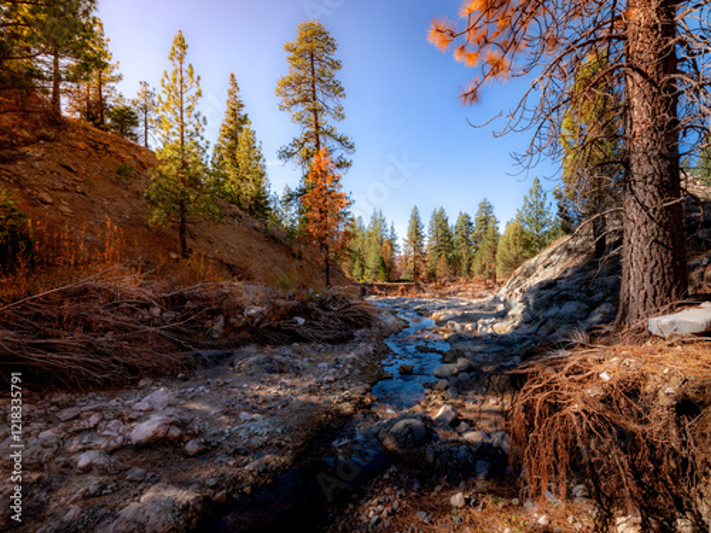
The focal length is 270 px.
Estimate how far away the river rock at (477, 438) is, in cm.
339.1
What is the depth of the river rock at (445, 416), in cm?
389.2
